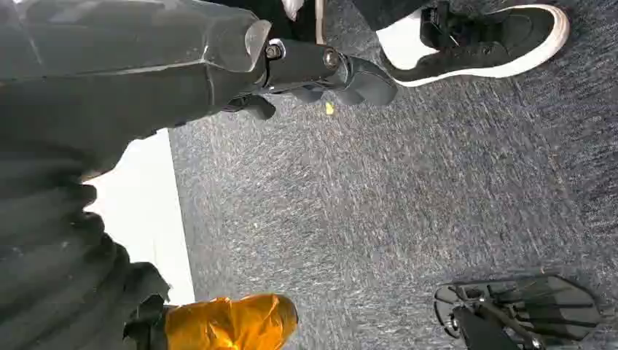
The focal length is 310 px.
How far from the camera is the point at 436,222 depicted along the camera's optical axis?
23.37 inches

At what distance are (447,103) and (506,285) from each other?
32.7 centimetres

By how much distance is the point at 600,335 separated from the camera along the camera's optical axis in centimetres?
43.4

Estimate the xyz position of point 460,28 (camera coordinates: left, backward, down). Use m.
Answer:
(-0.207, -0.438, -0.210)

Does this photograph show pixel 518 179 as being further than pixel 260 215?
No

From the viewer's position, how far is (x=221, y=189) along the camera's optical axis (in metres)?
1.13

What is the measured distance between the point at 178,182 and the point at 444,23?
123.1 centimetres

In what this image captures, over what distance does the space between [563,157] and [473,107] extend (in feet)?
0.51

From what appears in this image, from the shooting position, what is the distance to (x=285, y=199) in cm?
89.2

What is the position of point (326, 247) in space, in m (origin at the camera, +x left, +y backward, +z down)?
(-0.031, -0.787, 0.180)

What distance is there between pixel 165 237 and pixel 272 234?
602 mm

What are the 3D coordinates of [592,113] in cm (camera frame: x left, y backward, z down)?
(-39.2, -43.6, -8.9)

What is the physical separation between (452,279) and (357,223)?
0.757 ft

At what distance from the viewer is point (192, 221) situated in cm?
129.3

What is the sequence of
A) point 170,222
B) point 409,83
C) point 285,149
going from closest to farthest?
point 409,83 → point 285,149 → point 170,222

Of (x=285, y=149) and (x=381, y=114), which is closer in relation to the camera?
(x=381, y=114)

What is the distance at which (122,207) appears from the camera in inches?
46.88

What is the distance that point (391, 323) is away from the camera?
2.174ft

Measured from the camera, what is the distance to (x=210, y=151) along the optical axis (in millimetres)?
1169

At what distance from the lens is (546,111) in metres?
0.47

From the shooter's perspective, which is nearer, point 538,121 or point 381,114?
point 538,121

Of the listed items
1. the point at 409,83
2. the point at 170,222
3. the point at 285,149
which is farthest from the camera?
the point at 170,222

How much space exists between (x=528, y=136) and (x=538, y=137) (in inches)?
0.53
